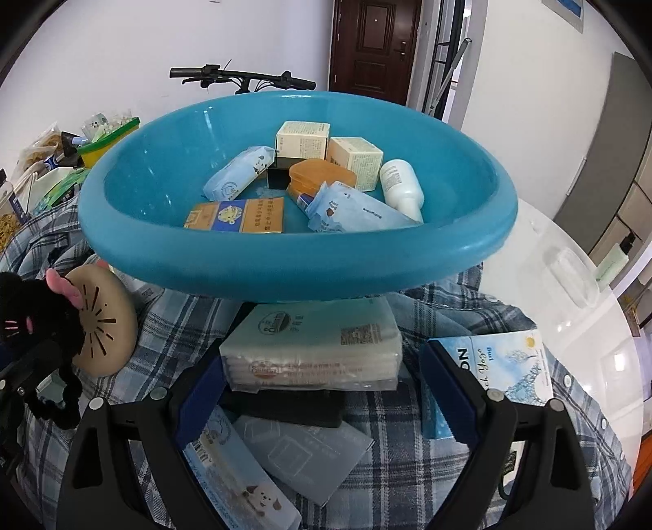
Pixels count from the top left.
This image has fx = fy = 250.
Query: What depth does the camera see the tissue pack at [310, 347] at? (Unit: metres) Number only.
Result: 0.094
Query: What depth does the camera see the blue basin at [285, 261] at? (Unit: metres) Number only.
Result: 0.066
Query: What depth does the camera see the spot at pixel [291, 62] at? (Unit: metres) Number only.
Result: 1.624
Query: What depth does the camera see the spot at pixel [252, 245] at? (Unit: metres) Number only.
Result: 0.067
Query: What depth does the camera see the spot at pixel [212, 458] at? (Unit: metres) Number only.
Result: 0.079
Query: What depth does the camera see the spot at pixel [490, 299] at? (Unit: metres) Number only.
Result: 0.175
